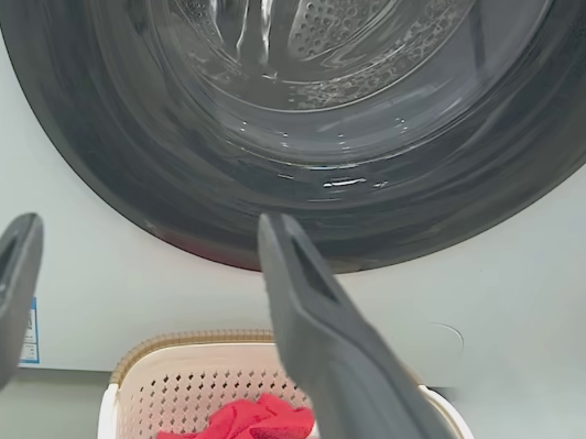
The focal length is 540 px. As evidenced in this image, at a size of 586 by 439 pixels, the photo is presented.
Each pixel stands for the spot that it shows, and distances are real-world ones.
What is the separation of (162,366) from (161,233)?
0.471 ft

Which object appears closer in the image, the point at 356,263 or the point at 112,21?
the point at 112,21

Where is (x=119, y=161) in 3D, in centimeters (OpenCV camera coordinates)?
(-13.0, -4.5, 39.5)

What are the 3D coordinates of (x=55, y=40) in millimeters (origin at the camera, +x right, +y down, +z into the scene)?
(-157, -123, 336)

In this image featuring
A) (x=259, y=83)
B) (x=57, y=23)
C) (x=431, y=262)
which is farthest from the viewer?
(x=431, y=262)

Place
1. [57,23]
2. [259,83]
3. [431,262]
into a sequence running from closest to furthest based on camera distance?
[57,23] → [259,83] → [431,262]

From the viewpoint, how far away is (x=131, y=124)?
38.8 centimetres

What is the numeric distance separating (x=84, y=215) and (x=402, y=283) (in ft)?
1.030

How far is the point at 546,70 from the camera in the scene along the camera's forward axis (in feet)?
1.520

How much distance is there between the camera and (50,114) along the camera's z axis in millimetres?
359

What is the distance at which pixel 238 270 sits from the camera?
1.655 ft

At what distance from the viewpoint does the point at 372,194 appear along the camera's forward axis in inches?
18.88

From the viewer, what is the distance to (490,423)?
2.449 feet

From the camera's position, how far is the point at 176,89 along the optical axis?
0.400m

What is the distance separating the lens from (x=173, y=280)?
0.499m

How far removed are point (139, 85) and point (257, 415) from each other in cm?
32.6

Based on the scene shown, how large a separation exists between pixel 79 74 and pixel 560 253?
0.482 meters

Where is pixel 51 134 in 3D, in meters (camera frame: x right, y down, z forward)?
(-0.174, -0.063, 0.366)

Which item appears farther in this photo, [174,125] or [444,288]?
[444,288]

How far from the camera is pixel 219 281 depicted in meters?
0.509

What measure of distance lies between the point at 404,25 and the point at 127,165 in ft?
0.811

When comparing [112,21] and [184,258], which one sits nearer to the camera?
[112,21]

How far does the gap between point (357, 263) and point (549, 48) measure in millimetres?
218
